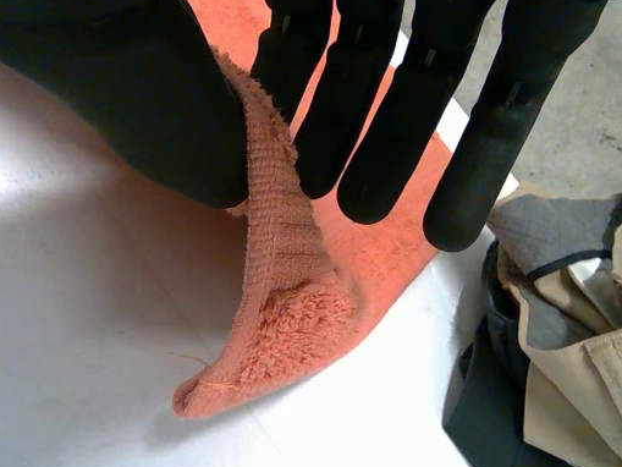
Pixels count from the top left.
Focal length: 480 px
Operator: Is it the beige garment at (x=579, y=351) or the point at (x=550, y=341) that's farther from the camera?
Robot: My answer is the point at (x=550, y=341).
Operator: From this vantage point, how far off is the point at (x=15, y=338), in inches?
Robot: 4.9 in or so.
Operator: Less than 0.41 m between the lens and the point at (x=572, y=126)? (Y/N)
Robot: N.
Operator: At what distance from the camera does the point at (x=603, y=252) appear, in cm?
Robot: The point at (x=603, y=252) sits about 25.9 cm away.
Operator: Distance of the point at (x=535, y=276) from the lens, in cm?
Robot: Somewhere near 25.0 cm.
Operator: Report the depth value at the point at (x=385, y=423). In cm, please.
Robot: Somewhere near 20.2 cm.
